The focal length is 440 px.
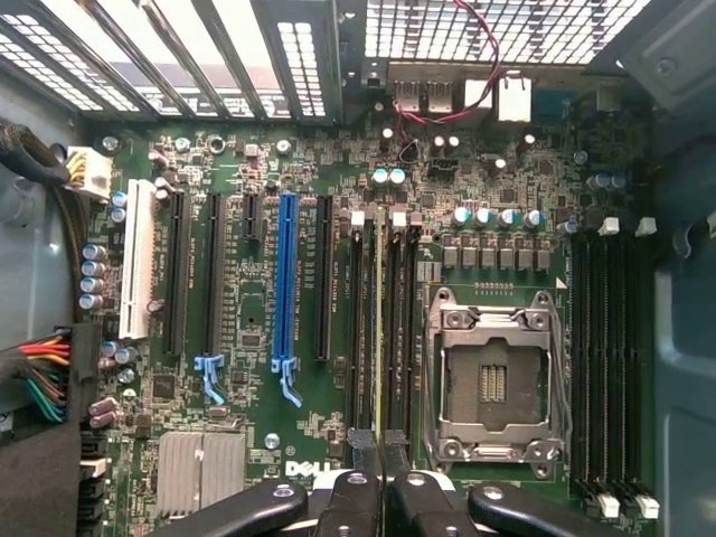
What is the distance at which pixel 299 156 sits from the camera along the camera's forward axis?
254 millimetres

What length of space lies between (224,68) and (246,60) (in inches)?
0.55

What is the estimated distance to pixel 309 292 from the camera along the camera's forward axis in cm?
24.9

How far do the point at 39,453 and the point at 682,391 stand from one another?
0.312 m

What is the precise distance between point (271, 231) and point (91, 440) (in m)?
0.150

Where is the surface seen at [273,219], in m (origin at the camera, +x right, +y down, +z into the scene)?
(-0.048, -0.031, 0.251)

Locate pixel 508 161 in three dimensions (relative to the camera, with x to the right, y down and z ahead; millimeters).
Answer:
(87, -65, 254)

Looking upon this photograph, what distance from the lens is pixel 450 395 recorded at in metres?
0.242

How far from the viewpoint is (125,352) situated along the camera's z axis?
0.781ft

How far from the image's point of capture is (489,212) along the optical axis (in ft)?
0.821

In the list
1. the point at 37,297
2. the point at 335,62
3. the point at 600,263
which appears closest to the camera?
the point at 335,62

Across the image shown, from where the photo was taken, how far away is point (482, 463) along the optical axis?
242 millimetres

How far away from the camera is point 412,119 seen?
244 millimetres

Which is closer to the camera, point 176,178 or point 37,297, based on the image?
point 37,297

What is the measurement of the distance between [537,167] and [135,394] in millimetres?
262

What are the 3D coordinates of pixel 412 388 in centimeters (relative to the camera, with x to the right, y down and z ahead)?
(3.0, 6.4, 24.3)

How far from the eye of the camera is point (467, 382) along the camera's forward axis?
9.56 inches

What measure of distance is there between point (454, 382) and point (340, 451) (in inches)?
2.90

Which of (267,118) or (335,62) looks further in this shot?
(267,118)

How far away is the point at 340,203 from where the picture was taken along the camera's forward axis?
25.2cm

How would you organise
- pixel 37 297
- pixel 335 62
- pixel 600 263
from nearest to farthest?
1. pixel 335 62
2. pixel 37 297
3. pixel 600 263

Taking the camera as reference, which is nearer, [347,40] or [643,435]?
[347,40]

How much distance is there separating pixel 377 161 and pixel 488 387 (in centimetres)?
14.2
